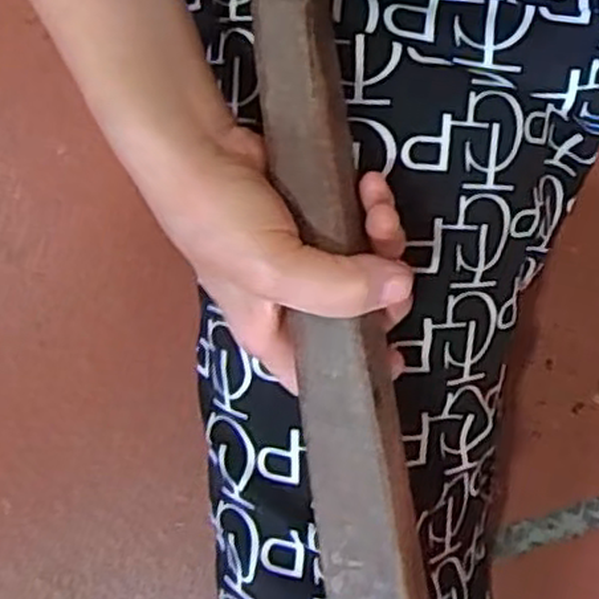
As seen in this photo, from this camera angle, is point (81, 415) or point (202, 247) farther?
point (81, 415)

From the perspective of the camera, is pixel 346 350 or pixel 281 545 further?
pixel 281 545

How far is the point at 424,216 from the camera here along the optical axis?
366mm

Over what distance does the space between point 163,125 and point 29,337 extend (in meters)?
0.296

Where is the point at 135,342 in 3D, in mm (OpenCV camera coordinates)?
(-109, 28, 574)

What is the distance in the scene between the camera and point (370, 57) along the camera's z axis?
0.351 m

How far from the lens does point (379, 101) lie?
1.162ft

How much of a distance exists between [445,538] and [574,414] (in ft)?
0.576

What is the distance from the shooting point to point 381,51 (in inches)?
13.80

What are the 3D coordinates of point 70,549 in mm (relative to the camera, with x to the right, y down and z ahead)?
(-143, 157, 548)

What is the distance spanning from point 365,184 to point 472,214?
0.219 feet

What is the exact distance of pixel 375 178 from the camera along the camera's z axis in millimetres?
330

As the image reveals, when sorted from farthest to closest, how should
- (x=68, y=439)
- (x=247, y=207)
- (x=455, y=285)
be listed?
(x=68, y=439) > (x=455, y=285) > (x=247, y=207)

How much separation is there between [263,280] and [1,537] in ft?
1.122

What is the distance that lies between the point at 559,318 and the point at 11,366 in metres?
0.359

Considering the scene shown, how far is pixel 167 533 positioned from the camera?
0.556 metres

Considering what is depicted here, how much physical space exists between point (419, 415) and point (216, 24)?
0.658 ft

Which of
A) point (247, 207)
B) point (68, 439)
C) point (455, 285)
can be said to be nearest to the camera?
point (247, 207)

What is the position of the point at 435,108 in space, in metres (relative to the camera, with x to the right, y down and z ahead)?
(0.058, -0.082, 0.356)

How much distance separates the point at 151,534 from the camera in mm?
555

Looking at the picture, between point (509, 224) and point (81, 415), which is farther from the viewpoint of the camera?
point (81, 415)

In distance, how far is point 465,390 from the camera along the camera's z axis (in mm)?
392

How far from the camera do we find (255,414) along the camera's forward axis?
38.7 cm
